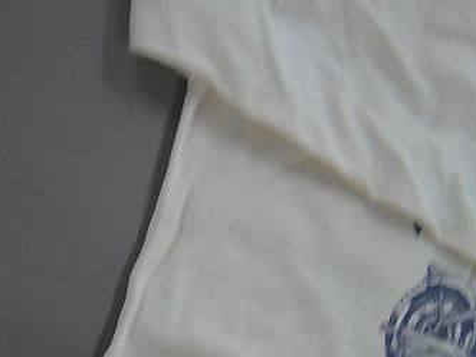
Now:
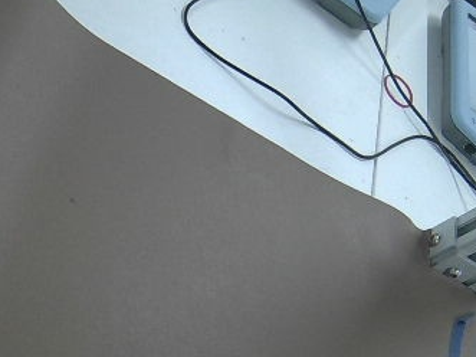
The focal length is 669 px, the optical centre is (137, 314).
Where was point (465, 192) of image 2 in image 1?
out of view
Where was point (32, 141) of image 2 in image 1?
out of view
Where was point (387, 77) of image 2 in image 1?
out of view
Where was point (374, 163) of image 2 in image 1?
out of view
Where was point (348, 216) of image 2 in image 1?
out of view
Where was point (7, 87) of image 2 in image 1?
out of view
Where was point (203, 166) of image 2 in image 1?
out of view
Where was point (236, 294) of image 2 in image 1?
out of view
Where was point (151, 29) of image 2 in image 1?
out of view
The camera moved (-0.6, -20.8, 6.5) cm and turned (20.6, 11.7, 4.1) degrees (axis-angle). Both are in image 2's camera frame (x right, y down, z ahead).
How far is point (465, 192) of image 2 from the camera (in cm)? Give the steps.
In image 1: out of view, so can't triangulate
Depth by eye ≈ 71.6 cm
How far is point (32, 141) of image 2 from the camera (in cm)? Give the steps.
In image 1: out of view, so can't triangulate
Depth by eye ≈ 35.8 cm
